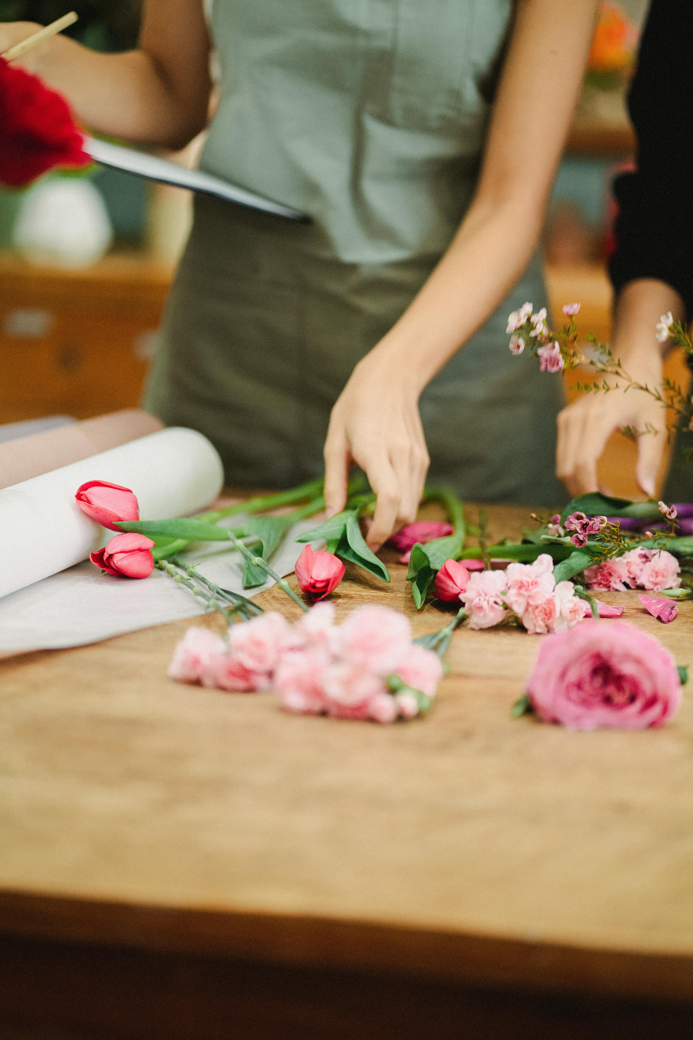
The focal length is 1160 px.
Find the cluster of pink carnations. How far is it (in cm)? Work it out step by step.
Pixel: (318, 662)
Endpoints: (175, 652), (441, 671)
Apparent size = sqrt((441 - 175)^2 + (671 - 652)^2) = 267 px
Actual size ≈ 15.0 cm
Depth = focal length * actual size / apparent size = 1160 * 15.0 / 267 = 65.2 cm
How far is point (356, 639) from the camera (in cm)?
63.2
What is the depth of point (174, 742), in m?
0.63
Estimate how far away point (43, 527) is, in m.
0.79
